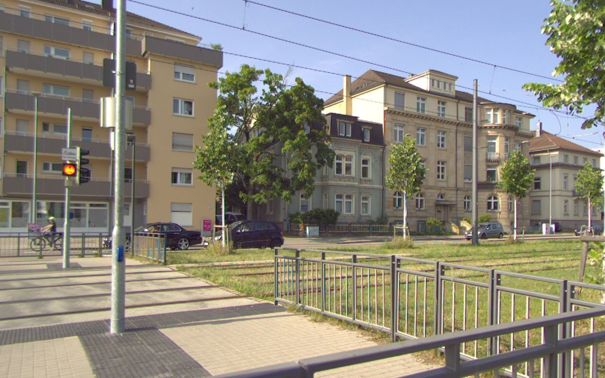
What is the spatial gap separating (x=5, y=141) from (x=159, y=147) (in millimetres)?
10255

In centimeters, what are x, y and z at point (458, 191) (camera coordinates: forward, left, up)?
(5570, -1985, -34)

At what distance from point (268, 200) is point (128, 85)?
36.8 metres

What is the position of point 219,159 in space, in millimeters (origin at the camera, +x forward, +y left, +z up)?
(17858, 3403, 1155)

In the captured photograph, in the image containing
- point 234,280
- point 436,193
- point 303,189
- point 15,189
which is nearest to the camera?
point 234,280

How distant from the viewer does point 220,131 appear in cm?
1765

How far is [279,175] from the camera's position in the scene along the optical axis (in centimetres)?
3864

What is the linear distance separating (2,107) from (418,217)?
4190cm

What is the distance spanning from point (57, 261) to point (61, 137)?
67.8 ft

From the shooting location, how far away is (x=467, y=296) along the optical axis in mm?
8279

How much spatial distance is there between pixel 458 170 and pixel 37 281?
5326 cm

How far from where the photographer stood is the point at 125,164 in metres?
34.7

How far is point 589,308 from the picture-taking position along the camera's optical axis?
245 inches

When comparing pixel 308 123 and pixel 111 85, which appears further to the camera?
pixel 308 123

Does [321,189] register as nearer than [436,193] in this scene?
Yes

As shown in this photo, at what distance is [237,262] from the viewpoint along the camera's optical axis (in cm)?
1395

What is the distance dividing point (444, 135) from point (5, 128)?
150 ft

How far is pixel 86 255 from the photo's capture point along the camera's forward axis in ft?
52.6

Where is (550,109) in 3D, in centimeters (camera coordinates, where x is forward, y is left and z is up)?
(684, -384, 118)

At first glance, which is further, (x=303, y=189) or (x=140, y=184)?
(x=303, y=189)

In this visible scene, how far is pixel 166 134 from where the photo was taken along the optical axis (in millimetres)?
35023

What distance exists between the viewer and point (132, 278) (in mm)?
10156

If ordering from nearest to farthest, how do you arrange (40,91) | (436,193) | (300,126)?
(40,91), (300,126), (436,193)
